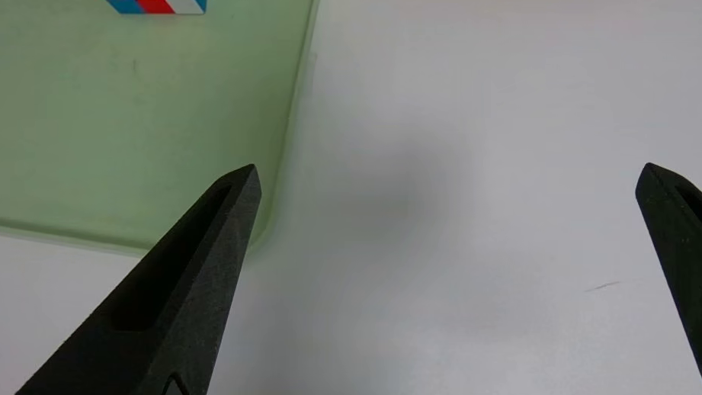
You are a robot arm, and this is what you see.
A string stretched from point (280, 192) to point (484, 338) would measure 0.148 m.
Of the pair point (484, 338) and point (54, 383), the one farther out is point (484, 338).
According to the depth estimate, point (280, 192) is 0.305 m from the camera.
